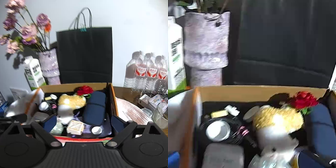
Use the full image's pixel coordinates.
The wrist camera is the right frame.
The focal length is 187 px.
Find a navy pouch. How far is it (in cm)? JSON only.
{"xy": [324, 131], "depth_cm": 33.8}
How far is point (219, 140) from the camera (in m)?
0.33
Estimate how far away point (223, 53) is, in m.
0.46
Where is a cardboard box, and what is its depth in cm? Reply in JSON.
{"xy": [254, 91], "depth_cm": 40.1}
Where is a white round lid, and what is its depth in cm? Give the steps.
Location: (218, 130)
Opposite edges: (206, 136), (229, 126)
Span in the image = sqrt((229 - 206)^2 + (136 - 126)^2) = 25 px
Real span: about 4.6 cm
Depth = focal length * real span / span in the image = 187 * 4.6 / 25 = 34.4 cm
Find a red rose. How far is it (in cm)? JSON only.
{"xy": [304, 100], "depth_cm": 35.5}
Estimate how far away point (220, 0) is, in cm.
46.3
